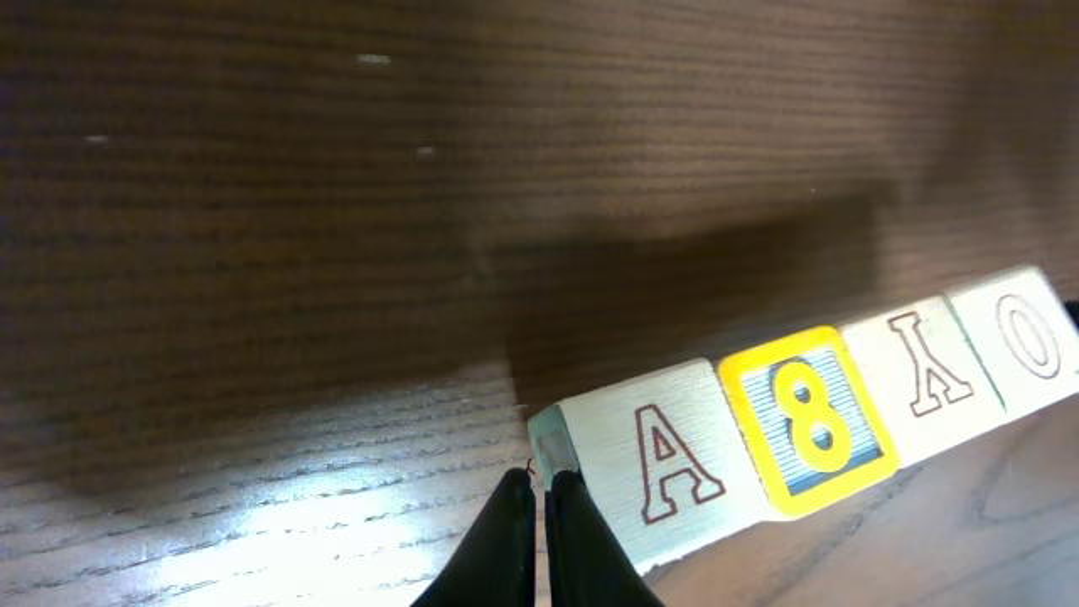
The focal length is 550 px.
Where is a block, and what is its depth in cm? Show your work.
Location: (934, 397)
Endpoints: (895, 309), (955, 444)
Size in the image = sqrt((955 - 895)^2 + (444 - 309)^2) = 148 px
Real size: about 2.9 cm
Distance = focal length * real size / size in the image = 550 * 2.9 / 148 = 10.8 cm
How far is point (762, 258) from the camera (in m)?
0.148
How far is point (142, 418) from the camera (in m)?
0.092
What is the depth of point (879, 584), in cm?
20.7
